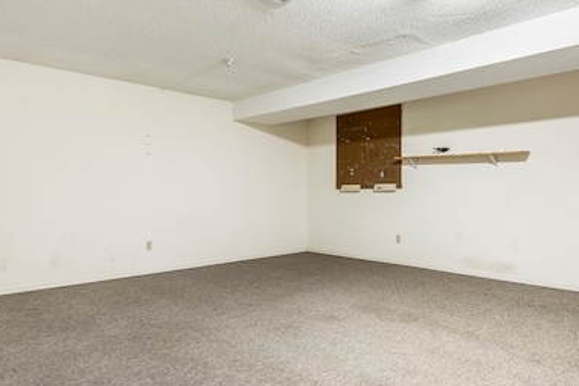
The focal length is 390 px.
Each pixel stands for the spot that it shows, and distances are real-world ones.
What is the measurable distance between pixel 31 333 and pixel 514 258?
4.83 m

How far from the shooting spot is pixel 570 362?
2335 millimetres

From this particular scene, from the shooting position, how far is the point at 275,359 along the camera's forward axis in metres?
2.45

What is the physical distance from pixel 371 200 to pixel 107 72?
4015 mm

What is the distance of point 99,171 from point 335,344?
357 centimetres

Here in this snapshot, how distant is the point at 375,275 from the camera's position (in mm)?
4907

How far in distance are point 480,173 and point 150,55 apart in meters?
4.07

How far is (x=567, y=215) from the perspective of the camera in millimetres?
4081

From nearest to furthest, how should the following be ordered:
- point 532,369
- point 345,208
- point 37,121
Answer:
1. point 532,369
2. point 37,121
3. point 345,208

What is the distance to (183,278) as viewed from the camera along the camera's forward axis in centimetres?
484

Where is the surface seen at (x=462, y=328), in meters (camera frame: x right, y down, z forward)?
(1.34, 1.05, 2.95)

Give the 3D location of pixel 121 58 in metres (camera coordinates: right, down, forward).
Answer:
(-1.74, -1.39, 4.06)

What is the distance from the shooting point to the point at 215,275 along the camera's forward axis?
5019 mm

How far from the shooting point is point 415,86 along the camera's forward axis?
155 inches

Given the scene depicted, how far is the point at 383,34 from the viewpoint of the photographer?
10.9 feet

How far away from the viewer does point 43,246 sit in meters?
4.35

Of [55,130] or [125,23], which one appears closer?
[125,23]

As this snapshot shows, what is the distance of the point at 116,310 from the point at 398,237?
3.85 meters

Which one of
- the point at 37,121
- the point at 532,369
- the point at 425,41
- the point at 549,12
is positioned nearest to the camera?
the point at 532,369

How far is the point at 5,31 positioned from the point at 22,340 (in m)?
2.54

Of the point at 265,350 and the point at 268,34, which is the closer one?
the point at 265,350

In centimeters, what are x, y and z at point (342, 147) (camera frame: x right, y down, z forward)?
(90, -77, 646)

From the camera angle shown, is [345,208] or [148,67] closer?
[148,67]
